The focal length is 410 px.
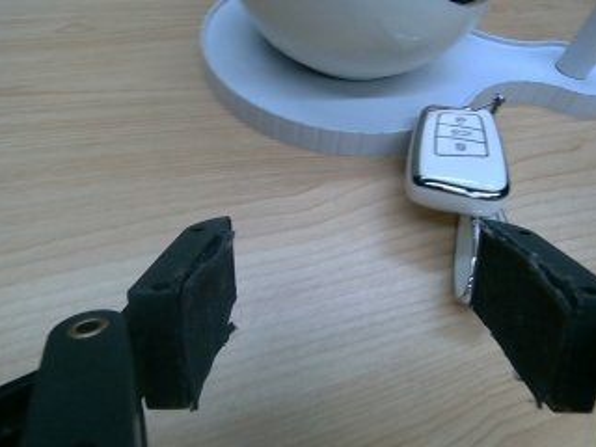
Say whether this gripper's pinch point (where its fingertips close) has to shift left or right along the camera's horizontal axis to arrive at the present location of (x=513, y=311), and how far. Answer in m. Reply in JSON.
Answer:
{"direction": "right", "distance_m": 0.029}

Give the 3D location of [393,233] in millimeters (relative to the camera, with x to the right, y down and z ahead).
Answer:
(43, 5, 179)

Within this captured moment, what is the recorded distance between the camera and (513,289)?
81 millimetres

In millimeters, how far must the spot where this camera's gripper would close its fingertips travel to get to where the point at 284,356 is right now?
55

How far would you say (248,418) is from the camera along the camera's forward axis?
5.20 inches

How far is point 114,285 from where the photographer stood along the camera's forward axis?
0.514 feet

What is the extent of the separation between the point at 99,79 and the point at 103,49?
0.030 m

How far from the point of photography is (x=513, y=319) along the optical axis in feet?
0.264

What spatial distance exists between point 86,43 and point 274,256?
0.185 meters

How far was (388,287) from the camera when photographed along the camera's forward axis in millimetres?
163

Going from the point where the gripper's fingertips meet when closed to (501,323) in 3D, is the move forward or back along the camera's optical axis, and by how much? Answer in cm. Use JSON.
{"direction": "back", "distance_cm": 2.9}

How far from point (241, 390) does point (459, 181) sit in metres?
0.111

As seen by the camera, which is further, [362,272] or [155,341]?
[362,272]

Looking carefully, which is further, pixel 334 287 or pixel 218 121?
pixel 218 121

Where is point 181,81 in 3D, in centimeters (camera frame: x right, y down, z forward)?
(-6.6, -8.1, 23.2)

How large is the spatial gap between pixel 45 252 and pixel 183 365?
12.3 centimetres

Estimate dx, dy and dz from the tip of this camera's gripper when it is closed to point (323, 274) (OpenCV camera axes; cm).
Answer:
(-0.5, 1.3, 5.2)

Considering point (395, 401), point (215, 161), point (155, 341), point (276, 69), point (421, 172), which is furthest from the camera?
point (276, 69)

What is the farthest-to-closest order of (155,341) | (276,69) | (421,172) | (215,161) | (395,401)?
1. (276,69)
2. (215,161)
3. (421,172)
4. (395,401)
5. (155,341)

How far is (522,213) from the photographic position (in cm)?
19.0

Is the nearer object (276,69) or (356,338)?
(356,338)

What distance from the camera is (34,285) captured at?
0.506ft

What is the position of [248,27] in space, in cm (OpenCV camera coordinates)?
(-2.9, -11.8, 24.3)

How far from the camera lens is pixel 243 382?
13.8 centimetres

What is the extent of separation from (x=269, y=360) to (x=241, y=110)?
0.418ft

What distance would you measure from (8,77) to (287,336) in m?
0.207

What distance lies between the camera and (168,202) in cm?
18.1
